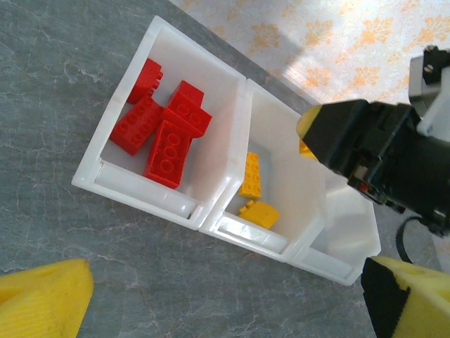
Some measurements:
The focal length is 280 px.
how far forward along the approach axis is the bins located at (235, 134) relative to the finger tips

197 millimetres.

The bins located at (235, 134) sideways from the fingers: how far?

Right: 10 millimetres.

